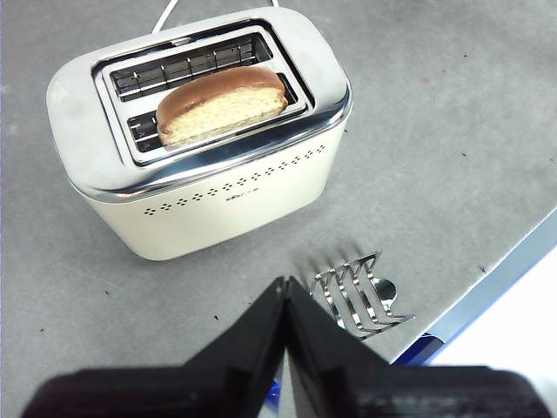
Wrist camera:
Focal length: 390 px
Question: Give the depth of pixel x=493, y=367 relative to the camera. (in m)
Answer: ~0.449 m

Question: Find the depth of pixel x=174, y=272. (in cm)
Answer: ~45.5 cm

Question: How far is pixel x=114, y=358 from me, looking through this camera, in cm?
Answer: ~41.3 cm

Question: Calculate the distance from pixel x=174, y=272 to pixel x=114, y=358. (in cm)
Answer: ~10.5 cm

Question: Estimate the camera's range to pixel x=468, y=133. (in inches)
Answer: ~22.0 in

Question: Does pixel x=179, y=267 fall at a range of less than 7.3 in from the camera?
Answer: No

